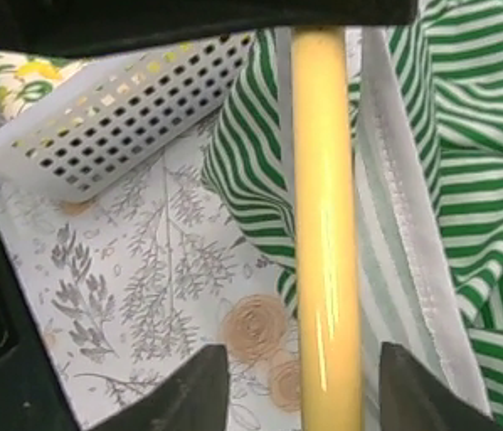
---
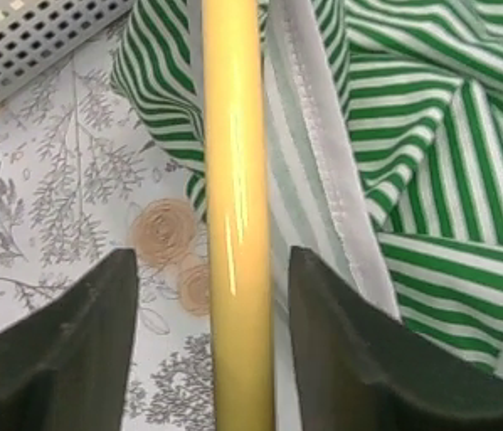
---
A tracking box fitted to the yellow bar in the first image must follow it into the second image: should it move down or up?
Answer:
up
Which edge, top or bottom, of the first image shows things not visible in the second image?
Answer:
top
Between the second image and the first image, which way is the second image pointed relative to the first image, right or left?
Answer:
right
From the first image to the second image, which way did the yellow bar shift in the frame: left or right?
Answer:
left
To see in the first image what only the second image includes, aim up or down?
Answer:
down
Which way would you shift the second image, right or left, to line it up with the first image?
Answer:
right
